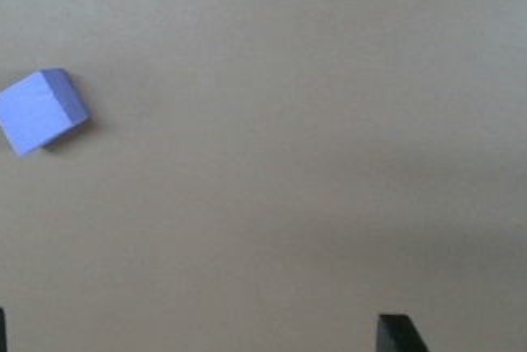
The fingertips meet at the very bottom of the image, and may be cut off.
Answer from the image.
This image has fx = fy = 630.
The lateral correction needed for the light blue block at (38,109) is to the left.
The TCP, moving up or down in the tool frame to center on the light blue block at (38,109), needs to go 2.4 centimetres up.
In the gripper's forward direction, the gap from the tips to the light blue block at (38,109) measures 41.2 centimetres.
